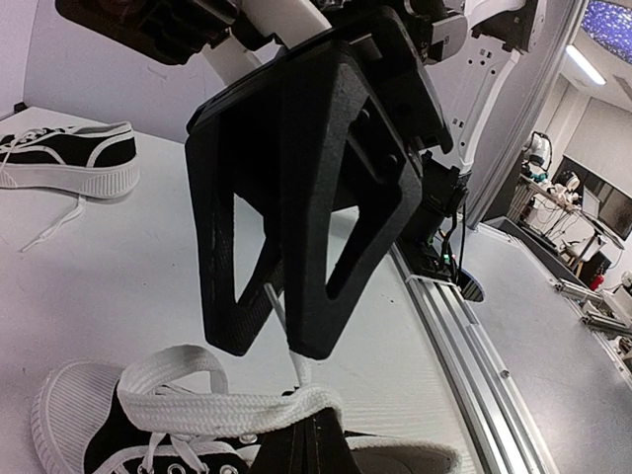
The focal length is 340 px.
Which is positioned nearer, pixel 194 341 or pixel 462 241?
pixel 194 341

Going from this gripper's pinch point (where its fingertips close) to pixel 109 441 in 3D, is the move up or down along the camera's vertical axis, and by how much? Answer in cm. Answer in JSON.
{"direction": "down", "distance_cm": 5.4}

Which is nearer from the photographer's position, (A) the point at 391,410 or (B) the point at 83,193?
(A) the point at 391,410

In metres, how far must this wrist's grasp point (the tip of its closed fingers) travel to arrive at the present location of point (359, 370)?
0.21

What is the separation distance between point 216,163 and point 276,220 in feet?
0.12

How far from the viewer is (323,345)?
0.09 meters

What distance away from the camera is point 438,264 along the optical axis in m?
0.49

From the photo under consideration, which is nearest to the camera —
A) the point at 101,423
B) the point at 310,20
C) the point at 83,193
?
the point at 310,20

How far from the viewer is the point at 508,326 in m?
0.43

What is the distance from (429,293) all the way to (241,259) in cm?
25.1

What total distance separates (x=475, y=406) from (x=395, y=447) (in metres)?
0.18

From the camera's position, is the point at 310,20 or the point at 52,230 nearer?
the point at 310,20

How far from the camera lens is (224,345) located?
0.10 metres

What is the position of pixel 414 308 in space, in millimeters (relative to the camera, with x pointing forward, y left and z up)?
(403, -134, -98)

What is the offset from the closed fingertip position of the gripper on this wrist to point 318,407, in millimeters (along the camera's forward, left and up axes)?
(-13, -2, 5)

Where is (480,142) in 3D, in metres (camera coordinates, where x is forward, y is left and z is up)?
(0.663, -0.383, 0.196)

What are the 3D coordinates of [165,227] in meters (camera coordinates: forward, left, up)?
(0.356, 0.160, 0.004)

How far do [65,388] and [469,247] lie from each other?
690 mm

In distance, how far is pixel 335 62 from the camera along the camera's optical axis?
0.283 ft

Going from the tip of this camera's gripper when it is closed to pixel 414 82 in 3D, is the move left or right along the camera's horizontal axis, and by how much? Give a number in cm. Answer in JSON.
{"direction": "right", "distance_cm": 3.8}

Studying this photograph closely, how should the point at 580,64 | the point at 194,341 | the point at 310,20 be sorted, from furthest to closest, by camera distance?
the point at 580,64 → the point at 194,341 → the point at 310,20

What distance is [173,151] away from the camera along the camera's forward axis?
53.0 centimetres

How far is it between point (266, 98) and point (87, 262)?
0.26m

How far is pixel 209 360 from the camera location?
11.6cm

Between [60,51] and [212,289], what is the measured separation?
687 millimetres

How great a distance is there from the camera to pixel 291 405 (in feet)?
0.27

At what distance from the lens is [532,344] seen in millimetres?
414
